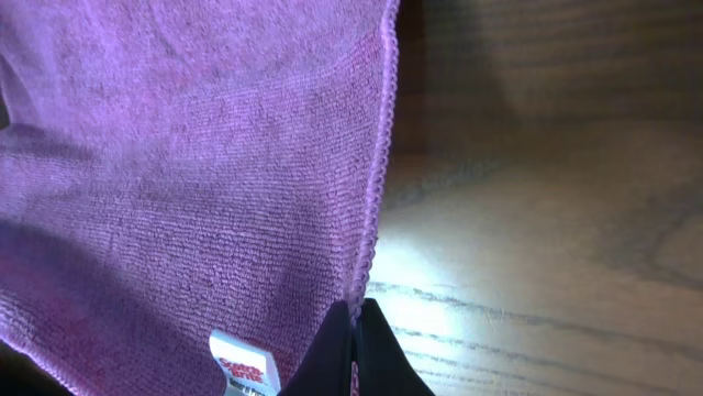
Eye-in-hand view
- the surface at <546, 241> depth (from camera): 135 mm.
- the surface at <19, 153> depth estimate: 233 mm.
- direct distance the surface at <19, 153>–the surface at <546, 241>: 312 mm.
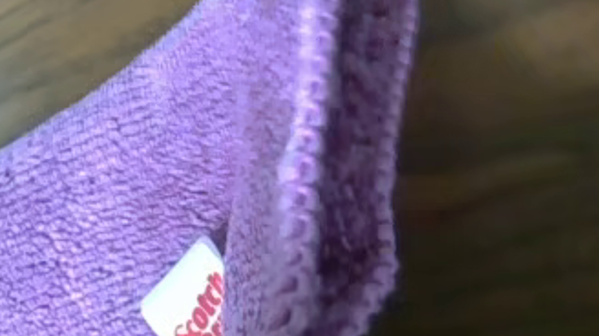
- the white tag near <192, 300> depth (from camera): 111 mm.
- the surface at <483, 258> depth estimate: 93 mm.
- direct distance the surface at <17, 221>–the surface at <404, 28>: 92 mm.
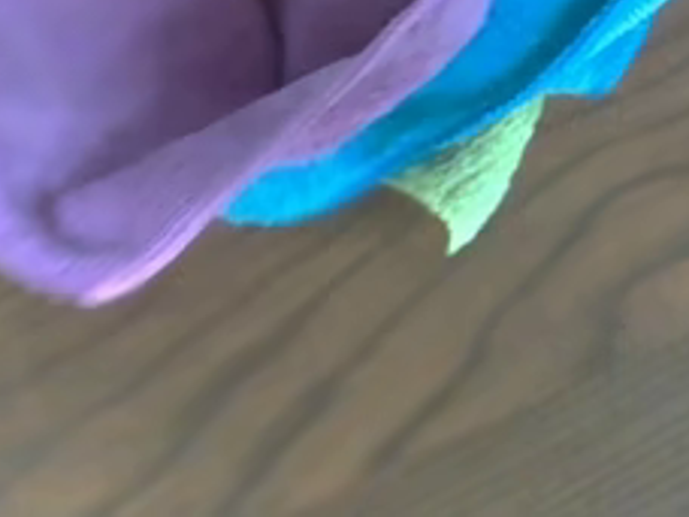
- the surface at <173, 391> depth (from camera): 271 mm.
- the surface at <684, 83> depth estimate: 314 mm.
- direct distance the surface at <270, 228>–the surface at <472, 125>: 63 mm.
